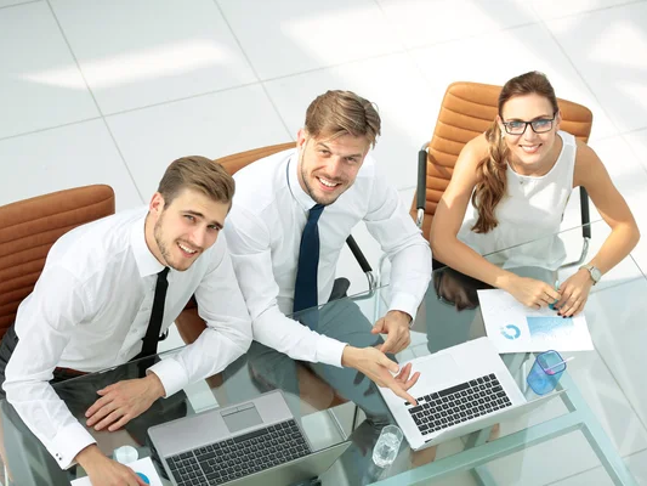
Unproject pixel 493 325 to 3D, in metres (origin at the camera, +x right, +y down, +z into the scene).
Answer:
(0.51, 0.25, 2.98)

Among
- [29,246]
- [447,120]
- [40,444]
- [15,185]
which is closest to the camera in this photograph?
[40,444]

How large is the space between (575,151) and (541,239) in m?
0.31

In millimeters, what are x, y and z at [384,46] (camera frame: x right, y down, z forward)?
(311, -1004, 5039)

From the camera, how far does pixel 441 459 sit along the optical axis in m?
2.68

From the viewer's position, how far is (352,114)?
269 centimetres

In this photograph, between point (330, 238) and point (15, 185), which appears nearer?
point (330, 238)

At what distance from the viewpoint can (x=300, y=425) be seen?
8.53ft

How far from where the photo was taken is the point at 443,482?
269cm

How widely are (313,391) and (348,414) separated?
12 centimetres

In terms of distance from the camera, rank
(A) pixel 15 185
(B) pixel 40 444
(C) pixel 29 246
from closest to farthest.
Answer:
(B) pixel 40 444 → (C) pixel 29 246 → (A) pixel 15 185

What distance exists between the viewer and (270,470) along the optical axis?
7.90 feet

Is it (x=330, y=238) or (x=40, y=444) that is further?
(x=330, y=238)

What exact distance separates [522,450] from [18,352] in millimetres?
1386

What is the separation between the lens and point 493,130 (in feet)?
10.4

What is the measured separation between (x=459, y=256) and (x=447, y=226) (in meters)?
0.13

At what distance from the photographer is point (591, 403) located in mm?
2890

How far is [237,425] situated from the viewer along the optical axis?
100 inches

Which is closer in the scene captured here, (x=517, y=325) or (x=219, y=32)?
(x=517, y=325)

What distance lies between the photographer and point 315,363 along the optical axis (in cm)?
280

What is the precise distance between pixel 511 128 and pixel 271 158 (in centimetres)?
76

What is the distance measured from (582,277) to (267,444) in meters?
1.19

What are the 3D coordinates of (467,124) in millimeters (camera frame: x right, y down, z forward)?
(513, -420, 3490)
